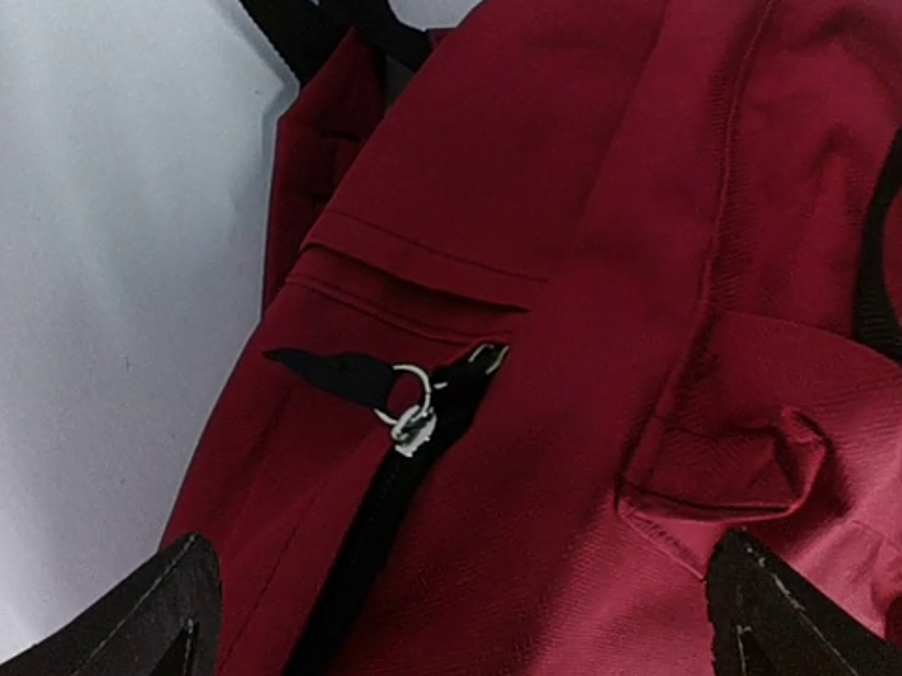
[request] Suppose a sheet of paper hides the photo's left half. Would most of the red fabric @ column 618, row 181 be hidden?
[reply] no
[request] Does dragging the red fabric @ column 618, row 181 leftward take it away from the middle of the image?
[reply] no
